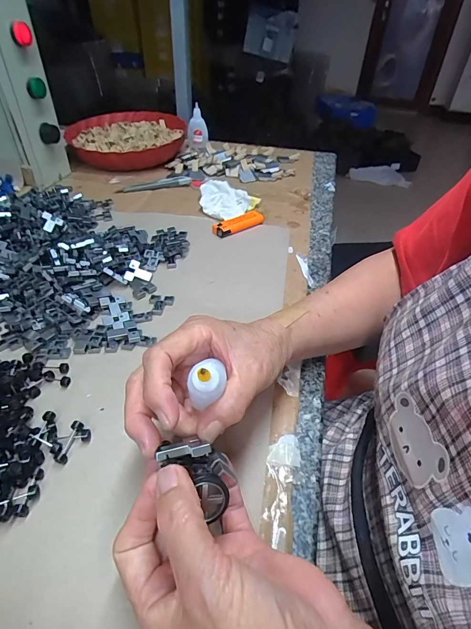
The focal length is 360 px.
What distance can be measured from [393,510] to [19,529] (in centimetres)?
23.5

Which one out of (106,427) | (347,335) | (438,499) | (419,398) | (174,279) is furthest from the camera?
(174,279)

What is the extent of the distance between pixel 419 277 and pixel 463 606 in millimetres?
236

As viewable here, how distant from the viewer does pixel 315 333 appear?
1.017 ft

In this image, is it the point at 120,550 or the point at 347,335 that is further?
the point at 347,335

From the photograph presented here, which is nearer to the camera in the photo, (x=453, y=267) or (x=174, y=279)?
(x=453, y=267)

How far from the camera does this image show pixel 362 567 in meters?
0.246

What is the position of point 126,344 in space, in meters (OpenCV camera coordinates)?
(-0.106, 0.029, 0.348)

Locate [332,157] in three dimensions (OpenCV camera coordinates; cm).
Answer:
(22.1, -35.9, 81.8)

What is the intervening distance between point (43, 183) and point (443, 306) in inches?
24.96

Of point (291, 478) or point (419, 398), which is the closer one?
point (419, 398)

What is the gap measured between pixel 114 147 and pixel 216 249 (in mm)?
378

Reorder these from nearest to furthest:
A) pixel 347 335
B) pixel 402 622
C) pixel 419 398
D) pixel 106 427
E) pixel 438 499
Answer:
1. pixel 438 499
2. pixel 419 398
3. pixel 402 622
4. pixel 106 427
5. pixel 347 335

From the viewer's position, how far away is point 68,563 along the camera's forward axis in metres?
0.217

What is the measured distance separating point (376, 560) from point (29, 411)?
0.282 m

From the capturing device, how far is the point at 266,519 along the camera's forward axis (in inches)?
9.60

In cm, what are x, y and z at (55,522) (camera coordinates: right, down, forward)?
(-11.8, 13.6, 23.4)

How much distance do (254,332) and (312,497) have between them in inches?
4.99

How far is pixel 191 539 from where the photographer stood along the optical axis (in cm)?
15.7

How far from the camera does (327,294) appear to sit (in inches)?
13.55

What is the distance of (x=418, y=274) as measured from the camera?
0.321m

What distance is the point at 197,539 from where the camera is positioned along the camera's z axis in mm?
158

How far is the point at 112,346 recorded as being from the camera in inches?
13.63
